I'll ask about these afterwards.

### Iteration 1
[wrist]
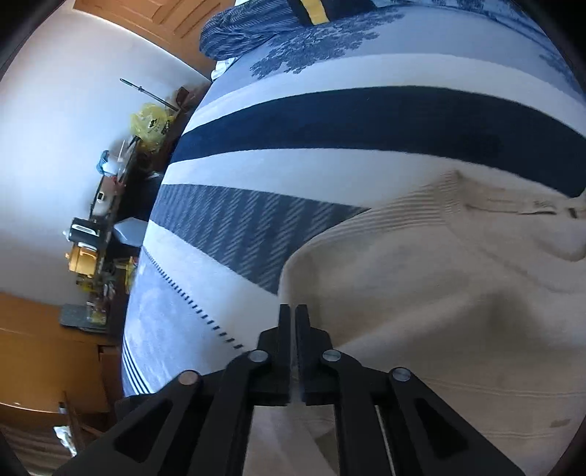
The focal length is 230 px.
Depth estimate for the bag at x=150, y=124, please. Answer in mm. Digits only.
937
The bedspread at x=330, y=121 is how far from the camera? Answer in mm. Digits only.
222
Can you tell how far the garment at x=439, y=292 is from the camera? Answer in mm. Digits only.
124

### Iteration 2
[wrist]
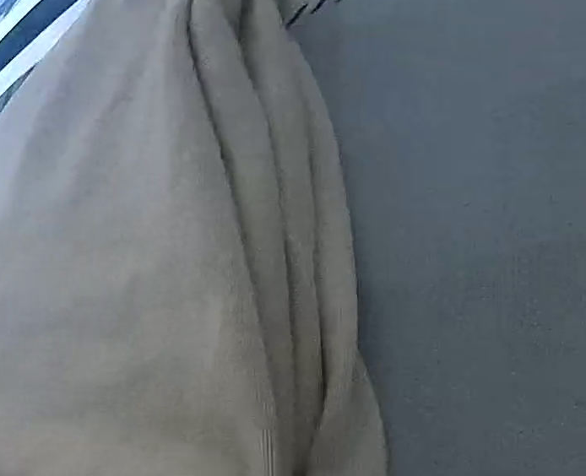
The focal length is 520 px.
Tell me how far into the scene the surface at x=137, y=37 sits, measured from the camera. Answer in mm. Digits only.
189
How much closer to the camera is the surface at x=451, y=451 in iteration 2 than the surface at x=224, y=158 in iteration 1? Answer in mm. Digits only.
202
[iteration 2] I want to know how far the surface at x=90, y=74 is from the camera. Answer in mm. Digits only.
200
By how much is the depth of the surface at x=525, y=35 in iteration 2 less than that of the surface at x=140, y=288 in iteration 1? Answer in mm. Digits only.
254
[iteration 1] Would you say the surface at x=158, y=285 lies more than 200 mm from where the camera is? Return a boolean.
true
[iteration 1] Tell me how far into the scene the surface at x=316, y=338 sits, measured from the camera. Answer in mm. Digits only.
94
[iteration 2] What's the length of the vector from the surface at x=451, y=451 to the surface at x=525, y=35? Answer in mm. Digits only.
144
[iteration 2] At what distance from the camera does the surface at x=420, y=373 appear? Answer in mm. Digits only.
139
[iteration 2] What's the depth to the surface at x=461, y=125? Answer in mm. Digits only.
165
